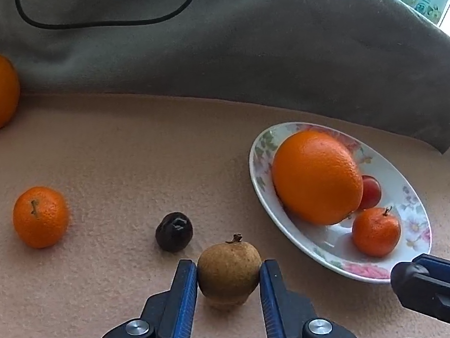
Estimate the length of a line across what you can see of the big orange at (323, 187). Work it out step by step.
Physical span: about 7.2 cm
Edge pixels: (286, 138), (346, 216)
Span in the image = sqrt((346 - 286)^2 + (216 - 138)^2) = 98 px
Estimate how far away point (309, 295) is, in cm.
19.4
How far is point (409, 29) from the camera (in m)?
0.281
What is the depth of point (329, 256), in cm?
19.7
